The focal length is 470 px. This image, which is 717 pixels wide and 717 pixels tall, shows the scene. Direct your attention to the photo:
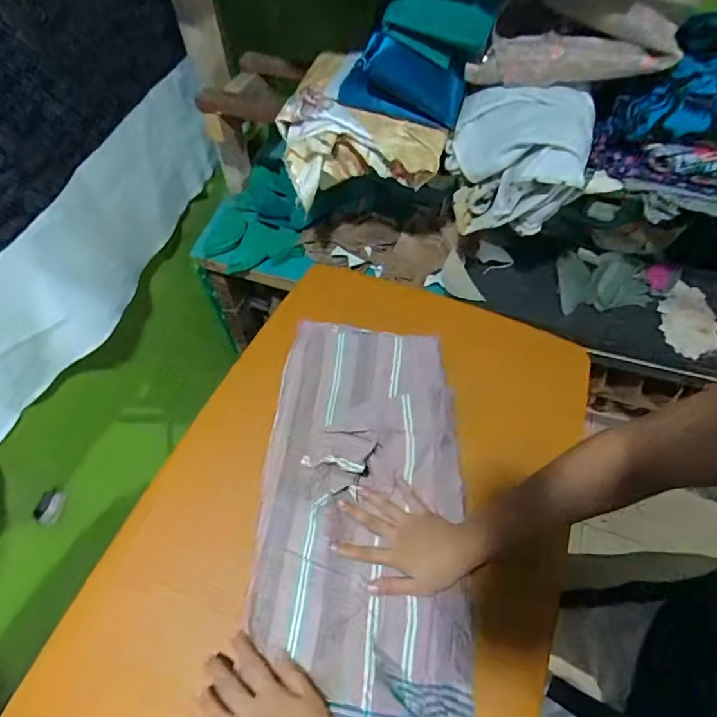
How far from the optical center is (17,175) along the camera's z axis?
1.939 feet

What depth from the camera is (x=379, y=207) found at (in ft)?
3.24

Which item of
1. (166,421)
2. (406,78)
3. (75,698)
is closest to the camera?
(75,698)

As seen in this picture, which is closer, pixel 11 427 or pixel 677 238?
pixel 11 427

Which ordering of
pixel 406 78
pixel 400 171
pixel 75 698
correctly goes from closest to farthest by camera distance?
pixel 75 698
pixel 406 78
pixel 400 171

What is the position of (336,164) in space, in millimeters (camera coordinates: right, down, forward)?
(-33, -295, 714)

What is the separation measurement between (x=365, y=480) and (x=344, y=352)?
17.8 cm

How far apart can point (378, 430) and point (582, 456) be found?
0.24 m

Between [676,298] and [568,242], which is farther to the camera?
[568,242]

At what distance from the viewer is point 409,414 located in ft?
1.95

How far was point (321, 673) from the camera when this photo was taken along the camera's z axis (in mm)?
449

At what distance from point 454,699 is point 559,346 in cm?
49.2

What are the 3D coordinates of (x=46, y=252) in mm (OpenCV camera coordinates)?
(-471, -160, 709)

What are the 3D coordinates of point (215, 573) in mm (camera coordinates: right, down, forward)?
(-209, 313, 685)

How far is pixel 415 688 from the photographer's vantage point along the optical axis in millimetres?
437

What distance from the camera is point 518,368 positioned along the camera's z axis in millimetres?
738

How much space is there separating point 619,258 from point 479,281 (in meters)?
0.28

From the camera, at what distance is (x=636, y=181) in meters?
0.65

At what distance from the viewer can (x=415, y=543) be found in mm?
527

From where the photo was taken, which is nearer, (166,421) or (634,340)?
(634,340)

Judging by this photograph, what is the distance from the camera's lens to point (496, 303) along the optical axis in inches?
34.81

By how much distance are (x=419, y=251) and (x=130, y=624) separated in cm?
75.4

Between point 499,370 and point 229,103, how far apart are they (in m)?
0.64
